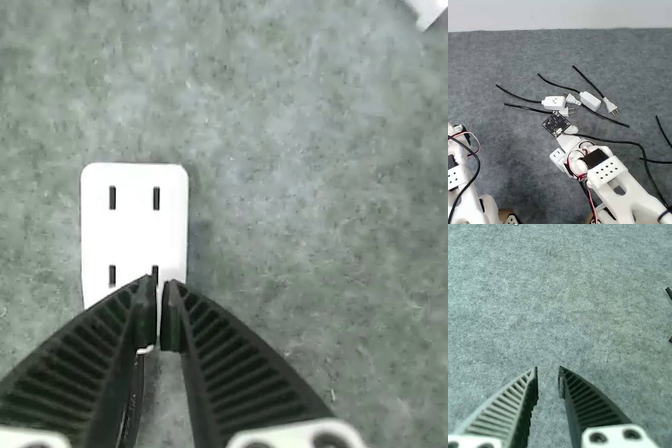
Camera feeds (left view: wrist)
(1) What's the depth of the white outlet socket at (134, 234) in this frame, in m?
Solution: The depth is 0.140m.
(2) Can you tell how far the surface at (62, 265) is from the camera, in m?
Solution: Approximately 0.145m.
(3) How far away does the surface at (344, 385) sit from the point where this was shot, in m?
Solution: Around 0.163m.
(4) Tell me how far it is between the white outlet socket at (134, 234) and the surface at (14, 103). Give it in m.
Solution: Around 0.055m, point to point.
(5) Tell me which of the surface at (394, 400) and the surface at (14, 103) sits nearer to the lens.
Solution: The surface at (14, 103) is closer to the camera.
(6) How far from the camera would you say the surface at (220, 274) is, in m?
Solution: Approximately 0.152m.
